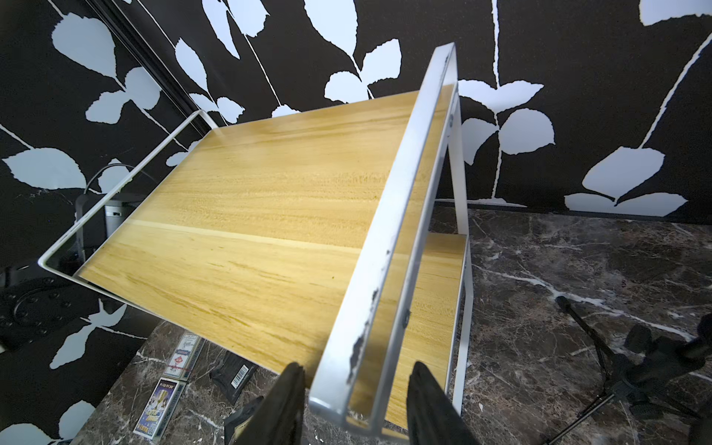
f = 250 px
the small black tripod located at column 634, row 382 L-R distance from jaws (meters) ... right 0.271
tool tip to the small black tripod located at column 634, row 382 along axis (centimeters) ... 9.3
